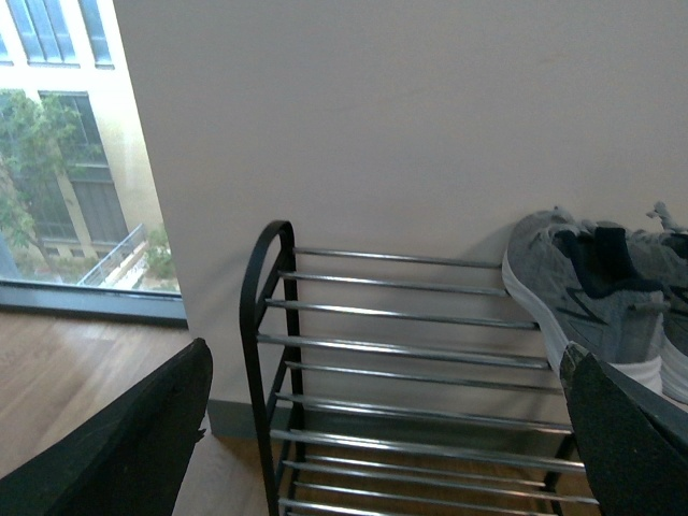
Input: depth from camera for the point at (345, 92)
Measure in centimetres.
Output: That's 47.9 cm.
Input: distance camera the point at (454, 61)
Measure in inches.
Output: Close to 17.7 in.
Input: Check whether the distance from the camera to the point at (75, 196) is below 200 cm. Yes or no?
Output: Yes
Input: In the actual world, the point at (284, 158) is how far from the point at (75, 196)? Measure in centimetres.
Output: It's about 80.9 cm.
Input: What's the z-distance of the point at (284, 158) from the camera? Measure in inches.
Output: Around 20.8 in.
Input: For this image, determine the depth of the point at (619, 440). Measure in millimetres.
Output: 80 mm from the camera.
